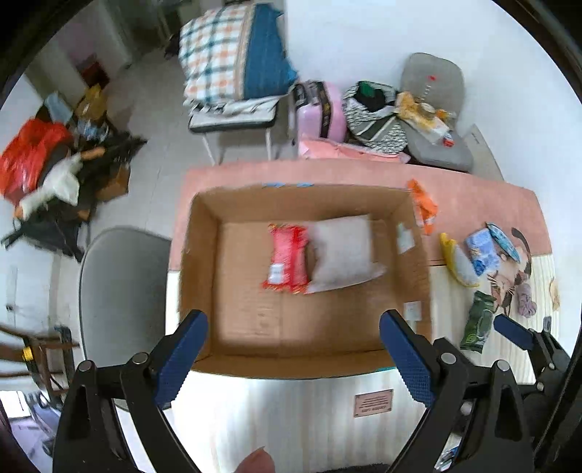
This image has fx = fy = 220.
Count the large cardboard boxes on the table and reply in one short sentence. There is one large cardboard box on the table.
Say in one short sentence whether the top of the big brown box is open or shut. The top of the big brown box is open.
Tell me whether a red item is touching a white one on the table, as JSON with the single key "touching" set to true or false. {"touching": true}
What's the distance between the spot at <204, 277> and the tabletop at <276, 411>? 268mm.
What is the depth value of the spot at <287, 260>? 354mm.
